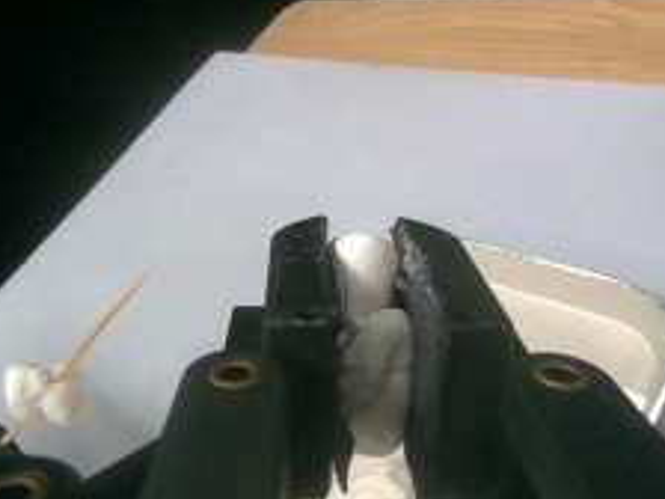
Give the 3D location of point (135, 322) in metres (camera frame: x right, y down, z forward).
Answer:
(-0.123, 0.045, 0.396)

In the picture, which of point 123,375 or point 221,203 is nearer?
point 123,375

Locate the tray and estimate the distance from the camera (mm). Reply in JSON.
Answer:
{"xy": [618, 316], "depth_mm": 251}

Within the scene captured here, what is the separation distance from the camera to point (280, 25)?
0.60 metres

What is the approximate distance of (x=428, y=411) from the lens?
87 mm

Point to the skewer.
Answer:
(105, 316)

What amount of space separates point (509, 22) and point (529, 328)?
0.25 m

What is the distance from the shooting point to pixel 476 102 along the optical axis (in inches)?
14.71

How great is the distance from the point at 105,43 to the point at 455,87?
0.68 m

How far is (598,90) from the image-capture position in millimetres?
336

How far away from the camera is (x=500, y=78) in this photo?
14.85 inches

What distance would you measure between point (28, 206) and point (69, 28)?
251mm

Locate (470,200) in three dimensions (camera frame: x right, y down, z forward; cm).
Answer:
(6.9, -2.5, 33.0)

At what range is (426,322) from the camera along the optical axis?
9.0cm

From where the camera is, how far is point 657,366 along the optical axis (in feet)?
0.77

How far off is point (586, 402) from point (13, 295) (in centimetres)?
50.1

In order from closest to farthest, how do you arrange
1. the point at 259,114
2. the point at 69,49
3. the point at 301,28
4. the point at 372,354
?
the point at 372,354
the point at 259,114
the point at 301,28
the point at 69,49

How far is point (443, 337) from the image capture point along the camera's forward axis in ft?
0.27
